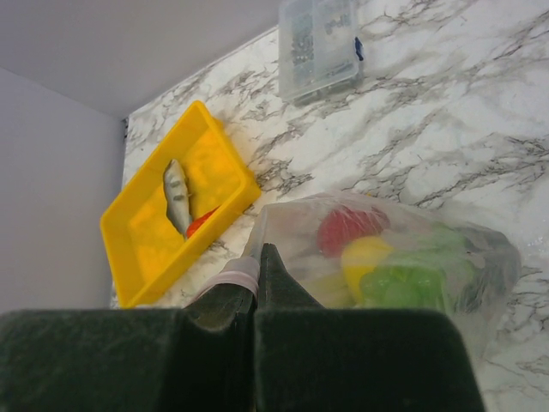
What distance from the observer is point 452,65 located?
44.7 cm

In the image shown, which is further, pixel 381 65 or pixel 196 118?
pixel 196 118

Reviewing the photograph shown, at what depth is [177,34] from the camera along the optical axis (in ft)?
2.215

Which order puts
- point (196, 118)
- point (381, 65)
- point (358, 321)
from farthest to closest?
point (196, 118)
point (381, 65)
point (358, 321)

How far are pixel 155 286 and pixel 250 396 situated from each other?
24.01 inches

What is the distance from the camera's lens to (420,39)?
1.578 feet

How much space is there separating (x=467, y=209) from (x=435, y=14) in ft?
0.947

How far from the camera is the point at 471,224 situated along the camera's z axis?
1.287 feet

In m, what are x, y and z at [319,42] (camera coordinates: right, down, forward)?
(0.070, -0.269, 0.545)

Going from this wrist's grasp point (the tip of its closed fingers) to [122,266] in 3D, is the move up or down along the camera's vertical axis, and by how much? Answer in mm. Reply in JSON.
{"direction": "down", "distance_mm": 104}

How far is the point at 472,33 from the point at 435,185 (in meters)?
0.212

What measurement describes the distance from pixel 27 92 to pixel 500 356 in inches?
39.81

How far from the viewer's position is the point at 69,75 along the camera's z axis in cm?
77.0

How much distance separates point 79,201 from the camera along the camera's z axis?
2.684 ft

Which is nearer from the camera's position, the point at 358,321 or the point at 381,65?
the point at 358,321

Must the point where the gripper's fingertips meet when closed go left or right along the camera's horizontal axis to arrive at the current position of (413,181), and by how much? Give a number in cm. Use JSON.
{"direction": "right", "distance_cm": 18.7}

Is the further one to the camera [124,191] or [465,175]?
[124,191]

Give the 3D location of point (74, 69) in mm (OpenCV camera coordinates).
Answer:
(-460, -313, 756)

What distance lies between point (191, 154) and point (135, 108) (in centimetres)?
32.3

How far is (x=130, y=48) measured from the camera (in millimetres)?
704

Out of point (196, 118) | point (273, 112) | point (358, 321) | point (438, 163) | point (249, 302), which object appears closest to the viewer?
point (358, 321)

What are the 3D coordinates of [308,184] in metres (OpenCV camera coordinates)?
(0.050, -0.036, 0.536)

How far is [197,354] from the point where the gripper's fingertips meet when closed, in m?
0.104

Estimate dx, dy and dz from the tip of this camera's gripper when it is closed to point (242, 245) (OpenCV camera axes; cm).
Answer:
(-5.4, 4.5, 43.9)

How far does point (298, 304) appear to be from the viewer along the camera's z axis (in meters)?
0.082

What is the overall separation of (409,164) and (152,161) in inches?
19.96

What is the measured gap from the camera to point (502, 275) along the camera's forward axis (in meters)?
0.353
